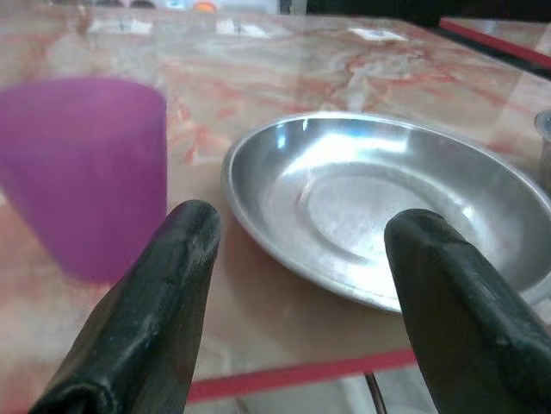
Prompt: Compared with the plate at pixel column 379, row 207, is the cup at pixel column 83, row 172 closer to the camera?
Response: yes

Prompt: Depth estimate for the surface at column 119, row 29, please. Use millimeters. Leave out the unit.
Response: 600

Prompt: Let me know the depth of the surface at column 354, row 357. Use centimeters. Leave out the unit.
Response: 15.1

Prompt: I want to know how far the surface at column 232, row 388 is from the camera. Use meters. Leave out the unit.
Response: 0.138

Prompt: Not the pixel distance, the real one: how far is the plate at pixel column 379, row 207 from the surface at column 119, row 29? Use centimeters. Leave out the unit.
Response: 58.7

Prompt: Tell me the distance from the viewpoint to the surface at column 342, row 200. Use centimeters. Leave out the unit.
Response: 23.5

